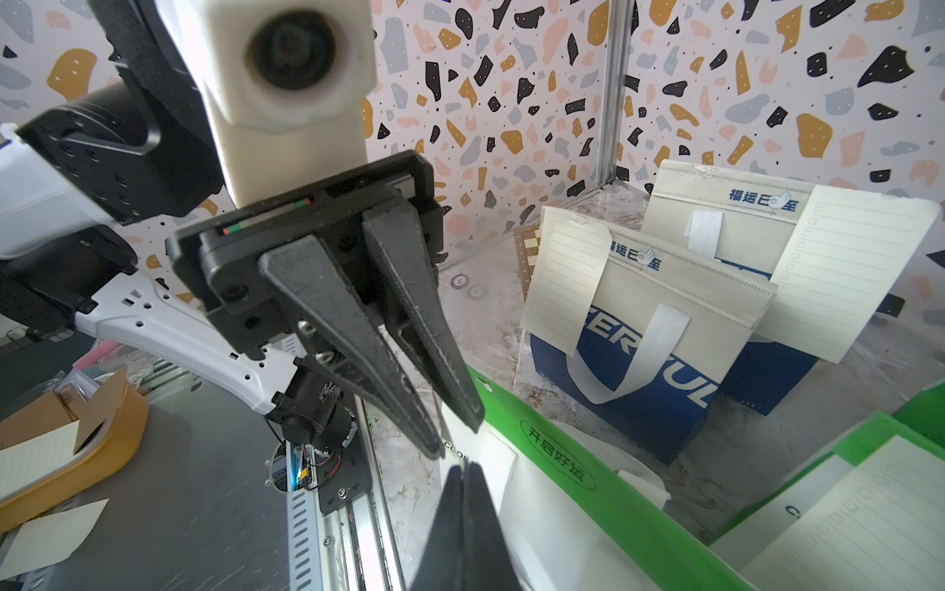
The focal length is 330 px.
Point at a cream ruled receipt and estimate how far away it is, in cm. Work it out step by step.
Pixel: (576, 237)
Edge pixels: (554, 346), (578, 214)
Span in the image = sqrt((578 - 554)^2 + (346 - 214)^2) = 134 px
Real span ≈ 13.5 cm
Distance = focal length * real span / span in the image = 330 * 13.5 / 134 = 33.2 cm
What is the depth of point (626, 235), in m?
0.289
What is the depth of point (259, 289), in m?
0.113
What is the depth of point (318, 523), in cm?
43.5
